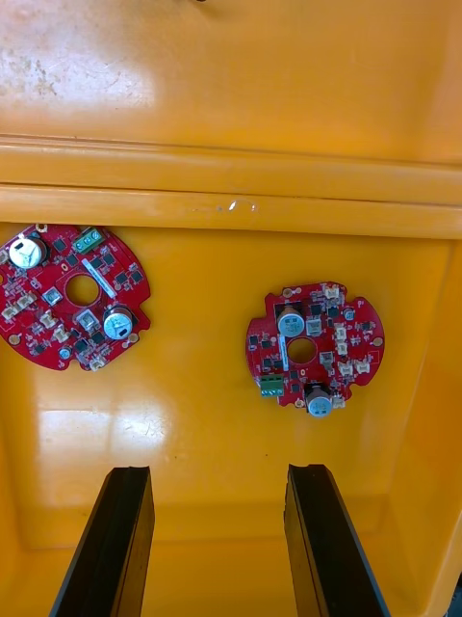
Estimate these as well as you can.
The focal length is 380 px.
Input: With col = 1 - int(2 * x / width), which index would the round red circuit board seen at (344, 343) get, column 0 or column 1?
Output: Column 0.
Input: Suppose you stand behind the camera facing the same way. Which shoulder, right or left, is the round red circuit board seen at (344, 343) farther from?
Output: Left.
